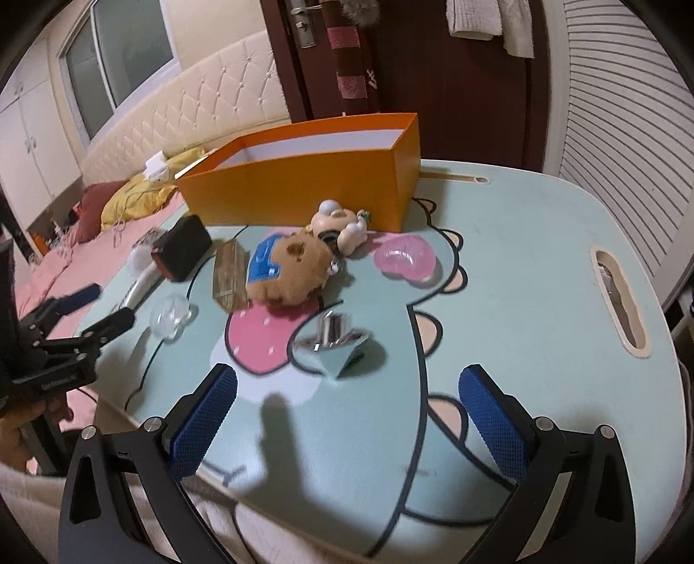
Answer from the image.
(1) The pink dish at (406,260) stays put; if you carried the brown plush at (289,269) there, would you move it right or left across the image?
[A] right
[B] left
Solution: A
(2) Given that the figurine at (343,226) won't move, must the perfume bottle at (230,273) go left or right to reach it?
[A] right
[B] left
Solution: A
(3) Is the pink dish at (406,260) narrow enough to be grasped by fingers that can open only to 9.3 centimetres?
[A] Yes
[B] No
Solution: A
